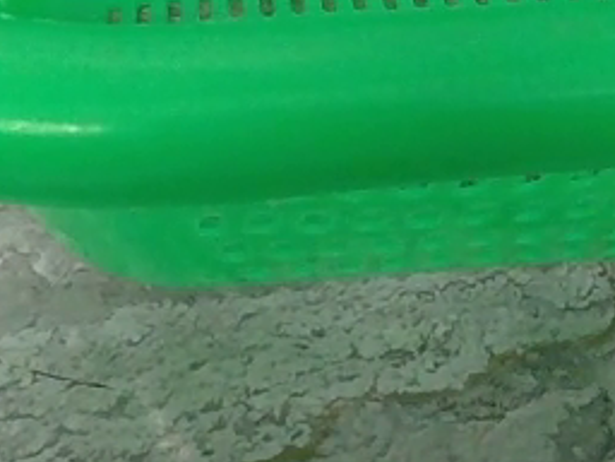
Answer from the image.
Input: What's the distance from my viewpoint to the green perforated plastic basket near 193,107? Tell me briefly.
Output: 7.2 cm, roughly.
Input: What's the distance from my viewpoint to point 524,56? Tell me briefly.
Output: 7.4 cm, roughly.
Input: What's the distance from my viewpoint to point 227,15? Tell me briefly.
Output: 19.4 cm, roughly.
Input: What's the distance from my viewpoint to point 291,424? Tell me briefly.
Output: 15.8 cm, roughly.
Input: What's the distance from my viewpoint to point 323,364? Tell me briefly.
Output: 16.4 cm, roughly.
